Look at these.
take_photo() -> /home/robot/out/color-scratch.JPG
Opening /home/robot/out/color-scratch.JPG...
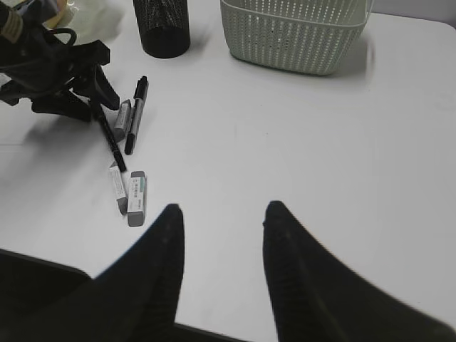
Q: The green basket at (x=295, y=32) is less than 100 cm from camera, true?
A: yes
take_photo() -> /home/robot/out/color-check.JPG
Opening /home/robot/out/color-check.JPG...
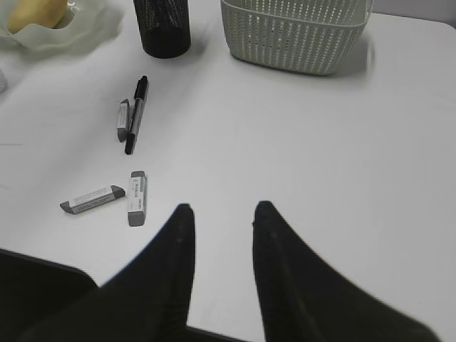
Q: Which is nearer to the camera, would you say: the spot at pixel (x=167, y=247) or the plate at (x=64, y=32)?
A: spot at pixel (x=167, y=247)
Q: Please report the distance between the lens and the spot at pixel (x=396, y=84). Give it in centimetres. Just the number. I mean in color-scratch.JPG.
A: 48.6
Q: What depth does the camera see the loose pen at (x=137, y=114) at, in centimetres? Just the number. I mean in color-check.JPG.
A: 43.6
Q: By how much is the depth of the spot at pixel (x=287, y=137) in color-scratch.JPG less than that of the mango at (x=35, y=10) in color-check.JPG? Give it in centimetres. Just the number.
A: 8.2
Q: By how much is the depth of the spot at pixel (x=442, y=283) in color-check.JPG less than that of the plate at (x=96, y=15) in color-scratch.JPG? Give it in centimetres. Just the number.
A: 23.5
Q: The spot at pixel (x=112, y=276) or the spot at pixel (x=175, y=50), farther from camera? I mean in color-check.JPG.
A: spot at pixel (x=175, y=50)
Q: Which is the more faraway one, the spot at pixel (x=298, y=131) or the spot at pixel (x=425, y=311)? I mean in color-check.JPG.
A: spot at pixel (x=298, y=131)
